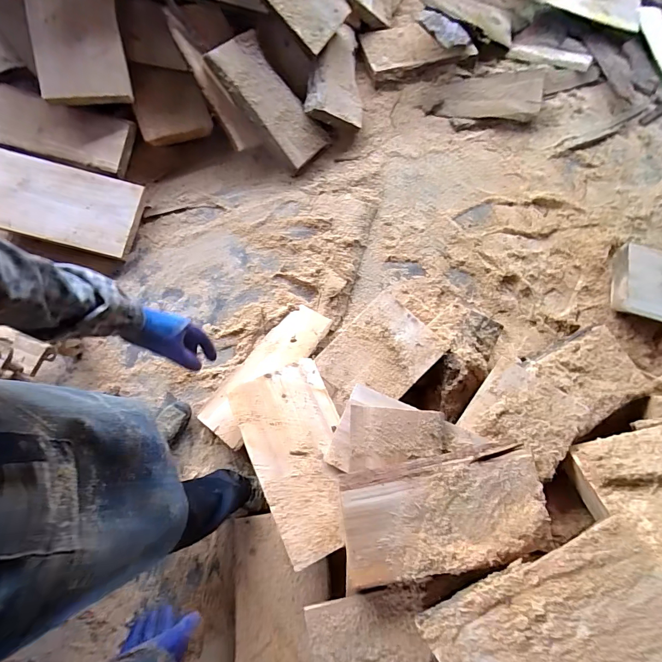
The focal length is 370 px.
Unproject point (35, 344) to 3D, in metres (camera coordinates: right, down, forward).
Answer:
(-0.819, 0.037, 1.013)

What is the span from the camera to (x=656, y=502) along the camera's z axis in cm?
89.2

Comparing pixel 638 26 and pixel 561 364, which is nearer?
pixel 561 364

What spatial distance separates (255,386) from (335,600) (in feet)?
1.93

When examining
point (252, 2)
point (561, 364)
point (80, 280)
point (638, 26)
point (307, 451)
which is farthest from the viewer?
point (638, 26)

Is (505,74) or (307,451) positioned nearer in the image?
(307,451)

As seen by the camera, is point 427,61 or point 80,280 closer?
point 80,280

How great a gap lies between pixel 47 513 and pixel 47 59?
161.1 cm

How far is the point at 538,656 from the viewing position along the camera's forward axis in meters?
0.77

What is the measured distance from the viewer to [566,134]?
143.7cm

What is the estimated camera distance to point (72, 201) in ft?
4.29

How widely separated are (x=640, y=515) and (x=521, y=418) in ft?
1.08

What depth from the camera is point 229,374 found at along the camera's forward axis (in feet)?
4.16

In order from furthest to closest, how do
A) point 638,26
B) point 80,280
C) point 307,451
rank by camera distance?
point 638,26 > point 307,451 > point 80,280

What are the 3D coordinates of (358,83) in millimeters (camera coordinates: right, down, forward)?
(111, -1017, 1500)

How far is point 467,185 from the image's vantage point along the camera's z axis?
1440 millimetres

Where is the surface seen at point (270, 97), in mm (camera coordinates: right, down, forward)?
(-222, -860, 1345)

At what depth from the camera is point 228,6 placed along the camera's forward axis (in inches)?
49.31

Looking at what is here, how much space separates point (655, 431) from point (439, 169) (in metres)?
1.12

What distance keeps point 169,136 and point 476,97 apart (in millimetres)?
1211

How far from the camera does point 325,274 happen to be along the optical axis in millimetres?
1349

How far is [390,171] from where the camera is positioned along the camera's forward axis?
1.45 m

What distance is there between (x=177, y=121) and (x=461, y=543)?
166.8 cm
